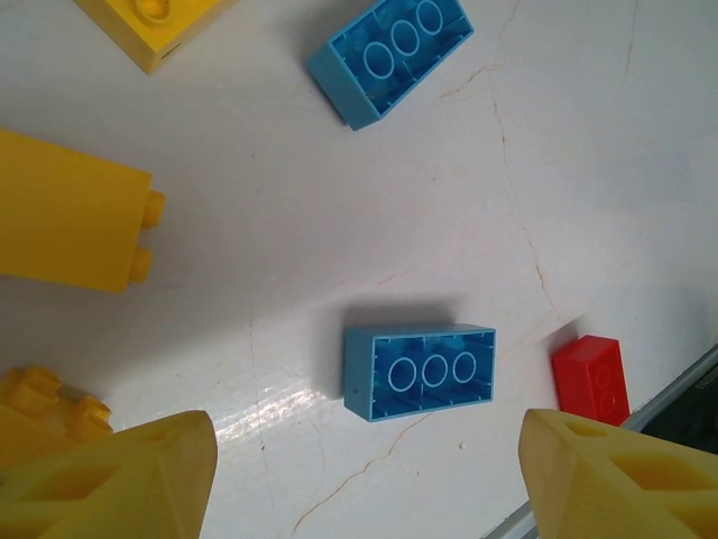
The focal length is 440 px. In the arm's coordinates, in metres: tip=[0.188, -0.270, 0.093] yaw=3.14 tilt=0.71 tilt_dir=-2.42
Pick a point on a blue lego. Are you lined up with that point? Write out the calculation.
Blue lego: at (402, 371)
Where the gripper would land if it went straight down: (249, 367)
Error right in the picture ≈ 0.055 m
Error up in the picture ≈ -0.006 m
Picture right, in the arm's axes = (cos(yaw), sin(yaw)) = (cos(3.14), sin(3.14)) = (-1.000, 0.002)
Picture up, in the arm's axes = (-sin(yaw), cos(yaw)) = (-0.002, -1.000)
Move = error right × picture right + error up × picture up = 0.055 × (-1.000, 0.002) + (-0.006) × (-0.002, -1.000) = (-0.055, 0.006) m
New position = tip + move = (0.188, -0.270) + (-0.055, 0.006) = (0.133, -0.264) m
Length of the move = √((-0.055)² + 0.006²) = 0.055 m
Lined up (within 0.02 m)? 0.055 ≥ 0.02, so no
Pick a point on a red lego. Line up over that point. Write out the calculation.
Red lego: at (589, 378)
Where the gripper would land if it went straight down: (249, 367)
Error right in the picture ≈ 0.172 m
Error up in the picture ≈ -0.025 m
Picture right, in the arm's axes = (cos(yaw), sin(yaw)) = (cos(3.14), sin(3.14)) = (-1.000, 0.002)
Picture up, in the arm's axes = (-sin(yaw), cos(yaw)) = (-0.002, -1.000)
Move = error right × picture right + error up × picture up = 0.172 × (-1.000, 0.002) + (-0.025) × (-0.002, -1.000) = (-0.172, 0.025) m
New position = tip + move = (0.188, -0.270) + (-0.172, 0.025) = (0.016, -0.245) m
Length of the move = √((-0.172)² + 0.025²) = 0.174 m
Lined up to begin with (within 0.02 m)? 0.174 ≥ 0.02, so no
